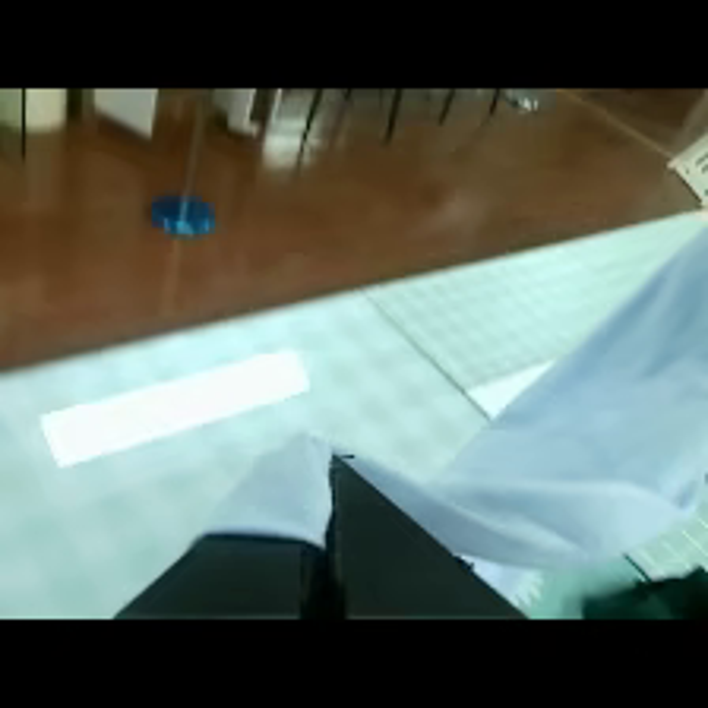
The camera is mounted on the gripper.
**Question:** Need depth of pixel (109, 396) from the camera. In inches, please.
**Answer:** Roughly 36.9in.

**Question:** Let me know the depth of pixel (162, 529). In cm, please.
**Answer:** Roughly 81.9cm.

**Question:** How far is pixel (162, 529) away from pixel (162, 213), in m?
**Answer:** Roughly 1.910m.

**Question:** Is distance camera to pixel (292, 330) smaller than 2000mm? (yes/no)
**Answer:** Yes.

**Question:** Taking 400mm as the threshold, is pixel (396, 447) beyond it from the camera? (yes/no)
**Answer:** Yes.

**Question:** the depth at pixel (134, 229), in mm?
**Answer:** Roughly 2476mm.

